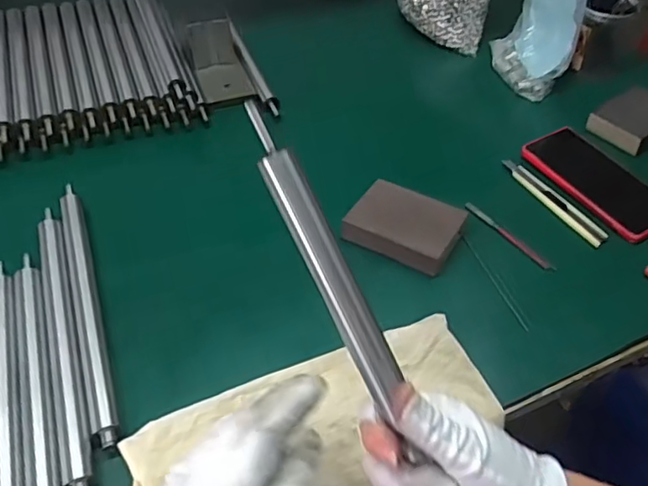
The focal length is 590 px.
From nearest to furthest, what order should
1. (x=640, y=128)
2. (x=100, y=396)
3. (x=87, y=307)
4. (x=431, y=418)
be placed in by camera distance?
(x=431, y=418), (x=100, y=396), (x=87, y=307), (x=640, y=128)

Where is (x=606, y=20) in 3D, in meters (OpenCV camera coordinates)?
(0.329, -0.260, 0.638)

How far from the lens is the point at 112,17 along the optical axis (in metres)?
0.752

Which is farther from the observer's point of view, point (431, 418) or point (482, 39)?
point (482, 39)

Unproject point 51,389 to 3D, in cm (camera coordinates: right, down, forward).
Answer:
(-18.4, 10.1, 44.0)

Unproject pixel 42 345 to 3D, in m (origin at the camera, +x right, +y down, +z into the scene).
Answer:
(-0.202, 0.074, 0.466)

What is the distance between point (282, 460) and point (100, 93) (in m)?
0.480

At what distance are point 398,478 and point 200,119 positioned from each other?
18.62 inches

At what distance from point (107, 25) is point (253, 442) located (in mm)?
605

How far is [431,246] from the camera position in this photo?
50.2 centimetres

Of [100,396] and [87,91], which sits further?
[87,91]

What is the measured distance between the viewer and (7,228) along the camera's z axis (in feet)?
2.099

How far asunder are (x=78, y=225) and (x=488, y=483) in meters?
0.412

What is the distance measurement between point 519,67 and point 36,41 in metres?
0.564

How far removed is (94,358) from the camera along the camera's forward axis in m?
0.454

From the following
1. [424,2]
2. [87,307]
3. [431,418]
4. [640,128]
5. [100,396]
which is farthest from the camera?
[424,2]

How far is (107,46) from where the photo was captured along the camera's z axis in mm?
711

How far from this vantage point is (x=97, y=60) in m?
0.692

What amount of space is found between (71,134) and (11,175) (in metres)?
0.068

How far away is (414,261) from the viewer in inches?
20.05

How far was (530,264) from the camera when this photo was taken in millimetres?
519

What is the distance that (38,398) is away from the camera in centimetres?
43.6

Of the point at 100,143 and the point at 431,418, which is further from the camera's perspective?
the point at 100,143
